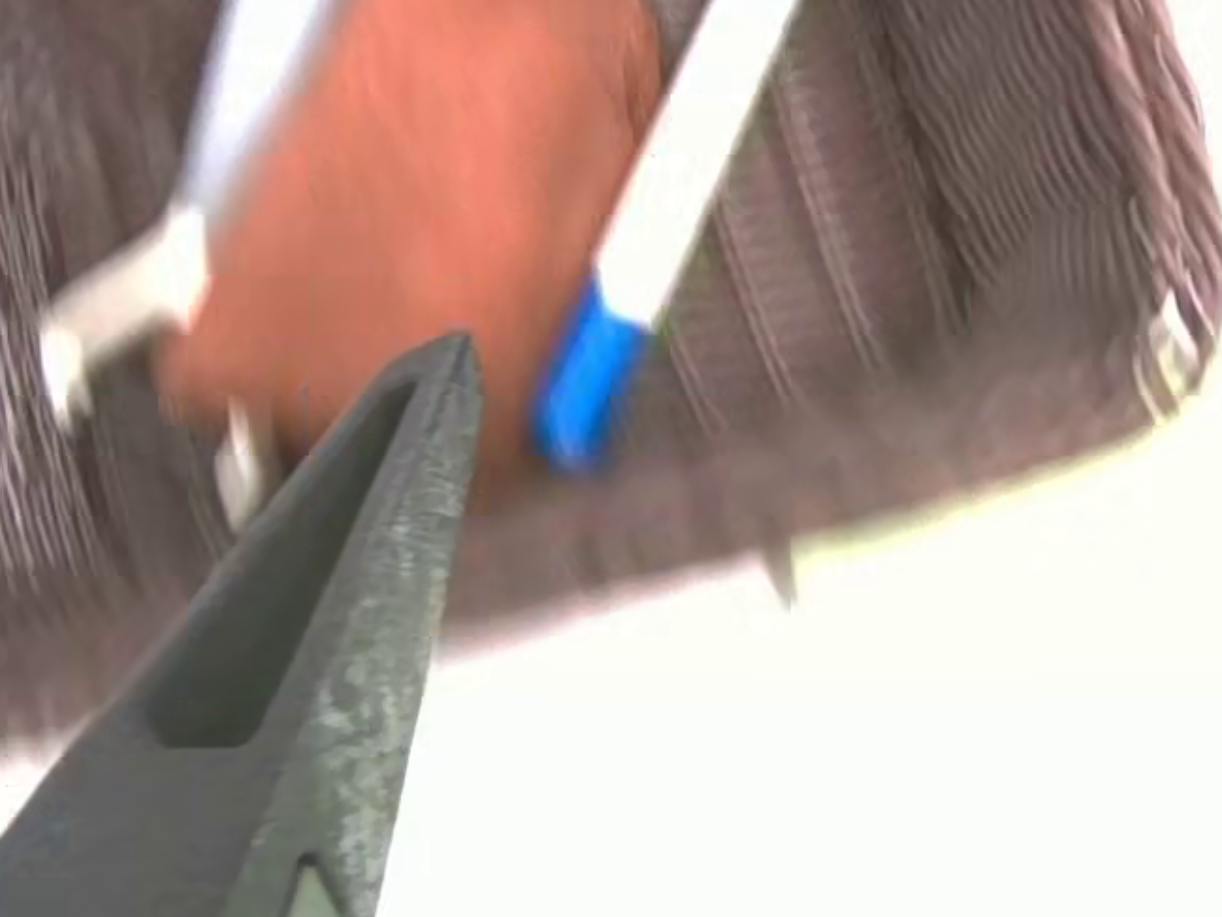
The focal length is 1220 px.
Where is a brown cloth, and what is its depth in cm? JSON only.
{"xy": [443, 168], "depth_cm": 25.3}
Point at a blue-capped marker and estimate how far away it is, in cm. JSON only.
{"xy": [754, 2], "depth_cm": 30.9}
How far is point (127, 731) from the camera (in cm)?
7.3
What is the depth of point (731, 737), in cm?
29.9
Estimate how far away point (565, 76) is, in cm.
26.3
